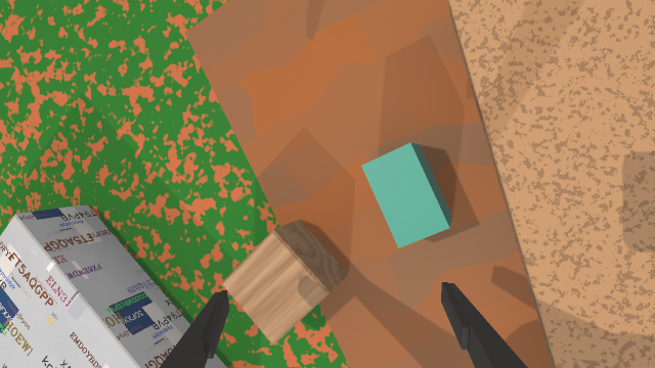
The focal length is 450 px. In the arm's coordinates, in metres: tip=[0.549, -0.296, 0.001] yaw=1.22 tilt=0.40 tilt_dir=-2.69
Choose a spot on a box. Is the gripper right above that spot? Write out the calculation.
Box: at (80, 297)
Spot straight below the gripper: (372, 255)
Error right in the image ≈ -0.143 m
Error up in the image ≈ -0.015 m
Image right, in the arm's axes = (cos(yaw), sin(yaw)) = (cos(1.22), sin(1.22)) = (0.344, 0.939)
Image up, in the arm's axes = (-sin(yaw), cos(yaw)) = (-0.939, 0.344)
Move = error right * image right + error up * image up = -0.143 * (0.344, 0.939) + (-0.015) * (-0.939, 0.344) = (-0.035, -0.139) m
New position = tip + move = (0.549, -0.296) + (-0.035, -0.139) = (0.514, -0.435) m
Distance to move = sqrt((-0.035)^2 + (-0.139)^2) = 0.143 m
Lined up (within 0.02 m)? 0.143 >= 0.02, so no
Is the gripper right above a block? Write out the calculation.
Block: at (284, 279)
Spot straight below the gripper: (372, 255)
Error right in the image ≈ -0.035 m
Error up in the image ≈ -0.004 m
Image right, in the arm's axes = (cos(yaw), sin(yaw)) = (cos(1.22), sin(1.22)) = (0.344, 0.939)
Image up, in the arm's axes = (-sin(yaw), cos(yaw)) = (-0.939, 0.344)
Move = error right * image right + error up * image up = -0.035 * (0.344, 0.939) + (-0.004) * (-0.939, 0.344) = (-0.008, -0.034) m
New position = tip + move = (0.549, -0.296) + (-0.008, -0.034) = (0.541, -0.330) m
Distance to move = sqrt((-0.008)^2 + (-0.034)^2) = 0.035 m
Lined up (within 0.02 m)? 0.035 >= 0.02, so no
